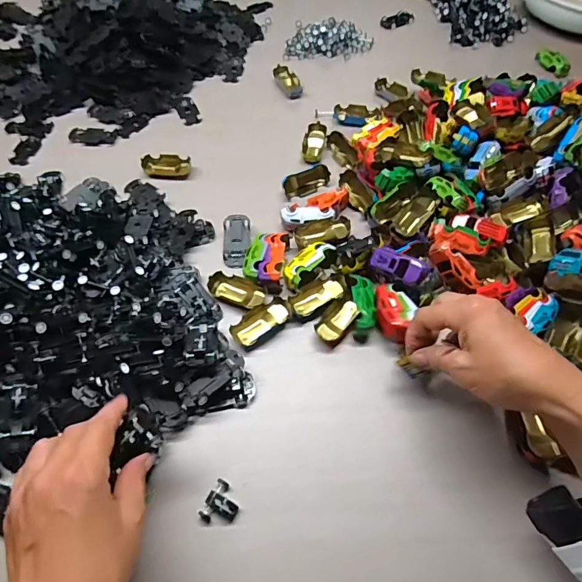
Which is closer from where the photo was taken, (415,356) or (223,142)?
(415,356)

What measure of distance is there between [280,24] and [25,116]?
453 mm

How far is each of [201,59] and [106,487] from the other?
0.654m

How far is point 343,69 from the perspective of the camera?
0.700 metres

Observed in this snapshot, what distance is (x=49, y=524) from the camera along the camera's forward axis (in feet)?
0.810

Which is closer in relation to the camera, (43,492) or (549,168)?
(43,492)

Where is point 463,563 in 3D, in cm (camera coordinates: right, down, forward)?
(13.7, 21.7, 34.4)

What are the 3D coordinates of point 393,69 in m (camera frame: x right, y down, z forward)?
(0.163, -0.354, 0.692)

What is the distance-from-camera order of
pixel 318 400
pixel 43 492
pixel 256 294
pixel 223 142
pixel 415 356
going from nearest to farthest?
1. pixel 43 492
2. pixel 415 356
3. pixel 318 400
4. pixel 256 294
5. pixel 223 142

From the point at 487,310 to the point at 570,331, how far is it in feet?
0.603

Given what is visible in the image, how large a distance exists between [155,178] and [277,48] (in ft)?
1.134

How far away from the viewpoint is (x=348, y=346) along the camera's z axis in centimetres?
43.9

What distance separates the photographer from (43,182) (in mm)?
555

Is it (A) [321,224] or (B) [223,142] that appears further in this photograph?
(B) [223,142]

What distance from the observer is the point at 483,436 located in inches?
15.22

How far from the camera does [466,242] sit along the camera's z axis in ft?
1.498

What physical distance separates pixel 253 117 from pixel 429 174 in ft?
0.915

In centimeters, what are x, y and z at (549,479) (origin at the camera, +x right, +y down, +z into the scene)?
(21.8, 15.9, 36.5)

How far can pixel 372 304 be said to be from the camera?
434 mm

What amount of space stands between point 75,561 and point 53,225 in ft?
1.073

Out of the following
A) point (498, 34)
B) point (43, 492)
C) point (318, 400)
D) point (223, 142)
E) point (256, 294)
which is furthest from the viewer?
point (498, 34)

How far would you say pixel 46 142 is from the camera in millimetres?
606

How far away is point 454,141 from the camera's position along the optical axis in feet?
1.736
